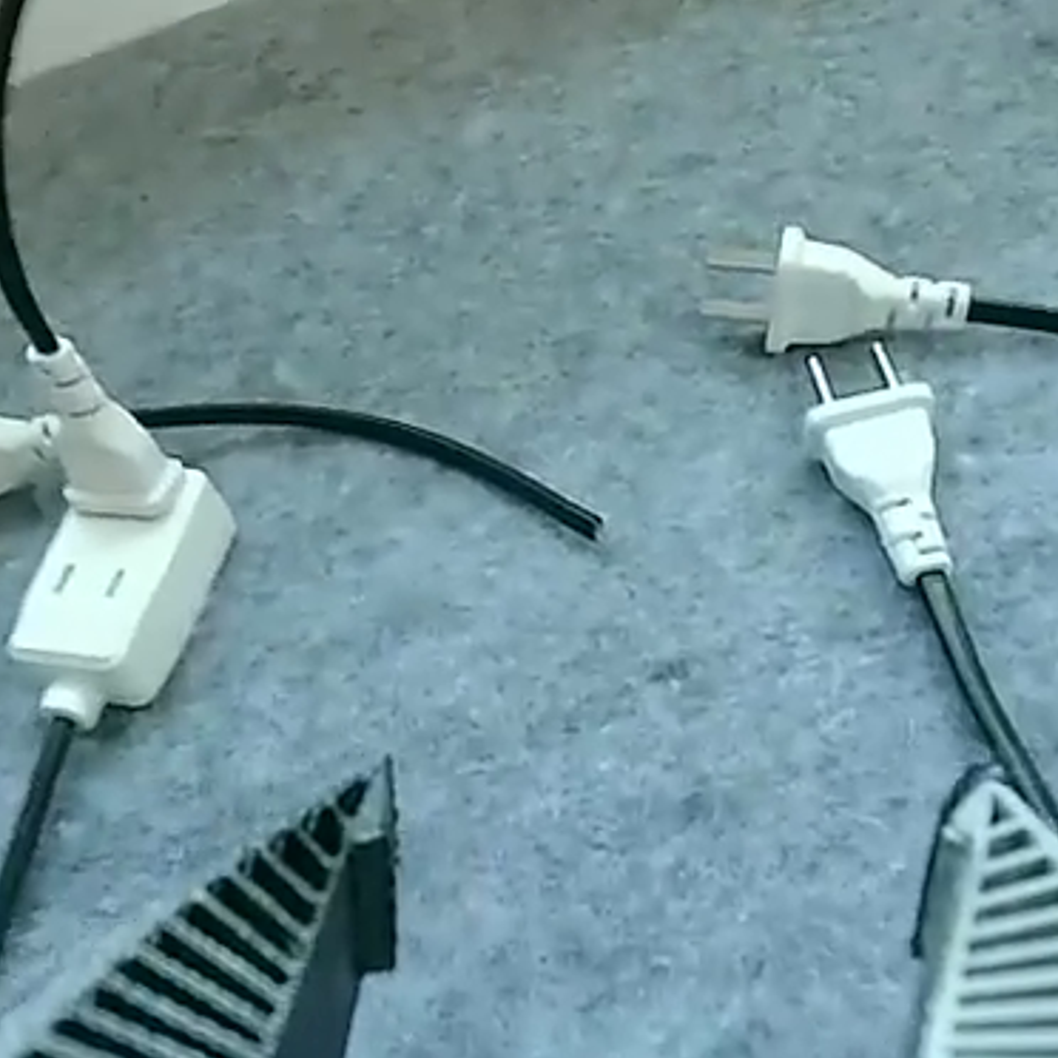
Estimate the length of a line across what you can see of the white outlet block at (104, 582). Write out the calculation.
Physical span ≈ 3.2 cm
Edges: (46, 553), (194, 626)
Span in pixels = √((194 - 46)² + (626 - 553)²) = 165 px
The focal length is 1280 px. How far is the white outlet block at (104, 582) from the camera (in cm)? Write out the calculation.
Distance = focal length · physical span / span in pixels = 1280 · 3.2 / 165 = 24.8 cm
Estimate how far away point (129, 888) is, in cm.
23.3
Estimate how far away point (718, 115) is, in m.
0.301
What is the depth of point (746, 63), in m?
0.309
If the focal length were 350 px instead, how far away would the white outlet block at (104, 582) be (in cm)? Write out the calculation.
Distance = focal length · physical span / span in pixels = 350 · 3.2 / 165 = 6.8 cm
